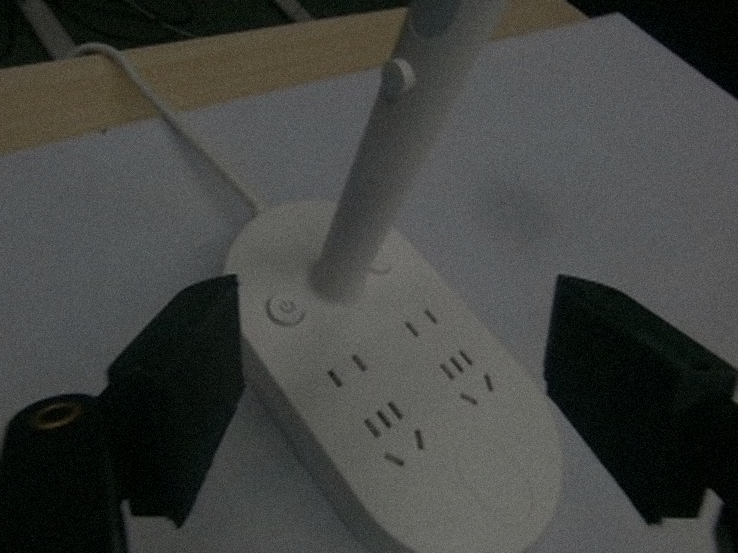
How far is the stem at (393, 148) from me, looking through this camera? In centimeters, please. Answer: Looks like 15.2 cm.
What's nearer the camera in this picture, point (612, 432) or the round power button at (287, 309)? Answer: Point (612, 432).
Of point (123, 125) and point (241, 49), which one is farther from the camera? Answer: Farther: point (241, 49)
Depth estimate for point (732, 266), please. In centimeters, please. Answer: Around 37.3 cm.
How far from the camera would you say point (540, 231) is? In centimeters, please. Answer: It's 33.4 cm away.
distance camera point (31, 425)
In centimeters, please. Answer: The camera is 6.2 cm from point (31, 425).
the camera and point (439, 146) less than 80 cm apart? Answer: yes
